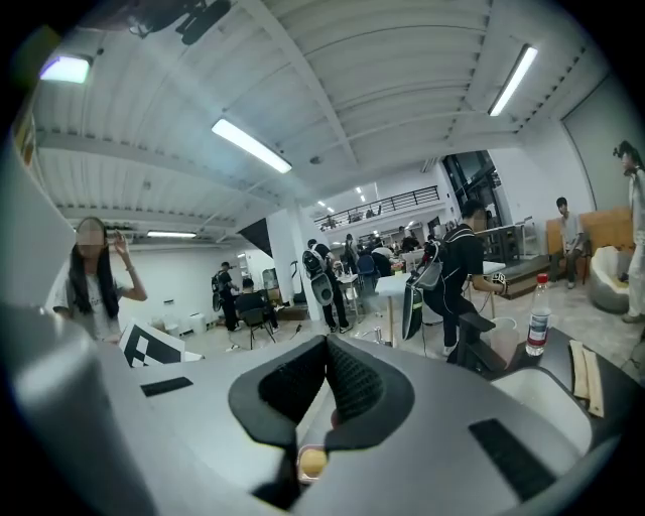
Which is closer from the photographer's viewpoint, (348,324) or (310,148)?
(310,148)

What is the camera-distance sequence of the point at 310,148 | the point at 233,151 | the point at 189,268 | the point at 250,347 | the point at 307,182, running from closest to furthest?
the point at 233,151 < the point at 310,148 < the point at 250,347 < the point at 307,182 < the point at 189,268

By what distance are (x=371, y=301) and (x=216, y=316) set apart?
4842mm

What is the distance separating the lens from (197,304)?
383.2cm

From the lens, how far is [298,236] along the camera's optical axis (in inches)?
129.24

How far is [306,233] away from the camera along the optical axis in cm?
359.3

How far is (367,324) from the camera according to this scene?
2487 mm

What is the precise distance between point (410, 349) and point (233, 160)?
353.1 centimetres

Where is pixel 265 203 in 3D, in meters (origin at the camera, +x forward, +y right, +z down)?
(3.249, -1.388, -1.339)

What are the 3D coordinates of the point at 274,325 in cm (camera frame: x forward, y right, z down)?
(298.0, -107.7, 134.4)

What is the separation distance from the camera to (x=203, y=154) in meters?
1.51

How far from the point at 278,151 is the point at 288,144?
202mm

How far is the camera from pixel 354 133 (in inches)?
74.59

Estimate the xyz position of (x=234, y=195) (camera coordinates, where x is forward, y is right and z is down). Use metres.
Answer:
(2.751, -1.905, -1.379)

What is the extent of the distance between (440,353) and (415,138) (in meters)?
3.29

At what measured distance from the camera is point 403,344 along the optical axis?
1.64 metres

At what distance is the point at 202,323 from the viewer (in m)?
3.58

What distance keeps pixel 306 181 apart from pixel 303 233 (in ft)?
3.74

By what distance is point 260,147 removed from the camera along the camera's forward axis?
1479 millimetres

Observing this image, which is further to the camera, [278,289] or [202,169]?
[278,289]

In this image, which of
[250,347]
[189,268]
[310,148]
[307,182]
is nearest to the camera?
[310,148]

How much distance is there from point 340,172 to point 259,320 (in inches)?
125.24

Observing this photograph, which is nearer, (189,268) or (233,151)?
(233,151)
